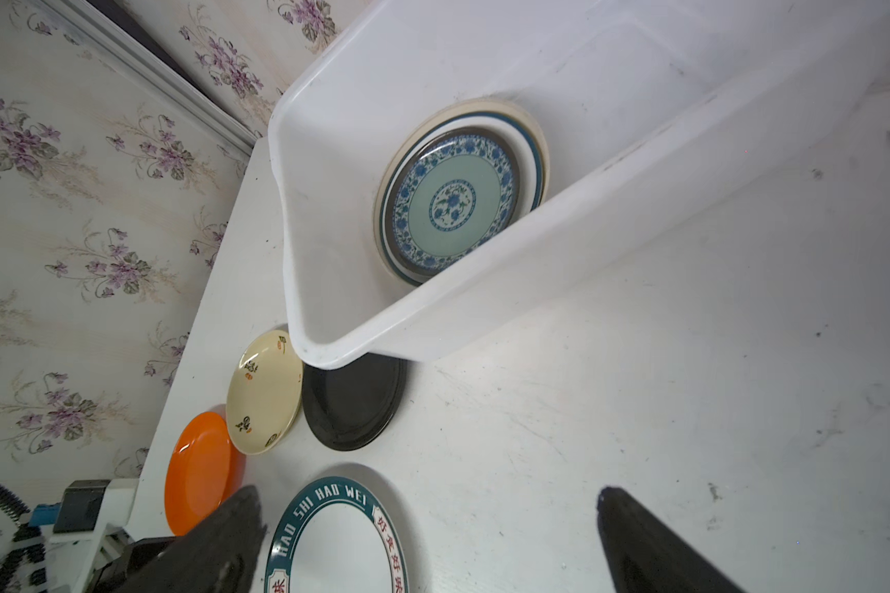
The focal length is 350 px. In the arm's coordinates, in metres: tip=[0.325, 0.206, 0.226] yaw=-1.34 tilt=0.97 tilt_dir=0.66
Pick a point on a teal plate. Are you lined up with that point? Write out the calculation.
Teal plate: pixel (456, 187)
Spot straight below the gripper: (567, 471)
Offset right in the picture ≈ -0.064 m
Offset up in the picture ≈ 0.251 m
Picture right, in the arm's axes = (cos(yaw), sin(yaw)) = (cos(-1.34), sin(-1.34)) = (0.229, -0.973)
Picture up, in the arm's axes = (-sin(yaw), cos(yaw)) = (0.973, 0.229)
Move = offset right * picture right + offset up * picture up = -0.064 * (0.229, -0.973) + 0.251 * (0.973, 0.229) = (0.230, 0.120) m
New position = tip + move = (0.325, 0.206) + (0.230, 0.120) = (0.555, 0.326) m
Length of the move = sqrt(0.230^2 + 0.120^2) = 0.259 m
Lined up (within 0.02 m)? 0.259 >= 0.02, so no
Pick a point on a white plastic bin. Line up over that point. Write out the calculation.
White plastic bin: pixel (676, 95)
Spot straight below the gripper: (567, 471)
Offset right in the picture ≈ 0.136 m
Offset up in the picture ≈ 0.290 m
Picture right, in the arm's axes = (cos(yaw), sin(yaw)) = (cos(-1.34), sin(-1.34)) = (0.229, -0.973)
Picture up, in the arm's axes = (-sin(yaw), cos(yaw)) = (0.973, 0.229)
Move = offset right * picture right + offset up * picture up = 0.136 * (0.229, -0.973) + 0.290 * (0.973, 0.229) = (0.313, -0.066) m
New position = tip + move = (0.325, 0.206) + (0.313, -0.066) = (0.638, 0.140) m
Length of the move = sqrt(0.313^2 + (-0.066)^2) = 0.320 m
Lined up already (within 0.02 m)? 0.320 >= 0.02, so no
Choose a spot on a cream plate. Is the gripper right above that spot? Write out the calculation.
Cream plate: pixel (267, 381)
Spot straight below the gripper: (567, 471)
Offset right in the picture ≈ -0.381 m
Offset up in the picture ≈ 0.103 m
Picture right, in the arm's axes = (cos(yaw), sin(yaw)) = (cos(-1.34), sin(-1.34)) = (0.229, -0.973)
Picture up, in the arm's axes = (-sin(yaw), cos(yaw)) = (0.973, 0.229)
Move = offset right * picture right + offset up * picture up = -0.381 * (0.229, -0.973) + 0.103 * (0.973, 0.229) = (0.013, 0.394) m
New position = tip + move = (0.325, 0.206) + (0.013, 0.394) = (0.338, 0.600) m
Length of the move = sqrt(0.013^2 + 0.394^2) = 0.394 m
Lined up (within 0.02 m)? 0.394 >= 0.02, so no
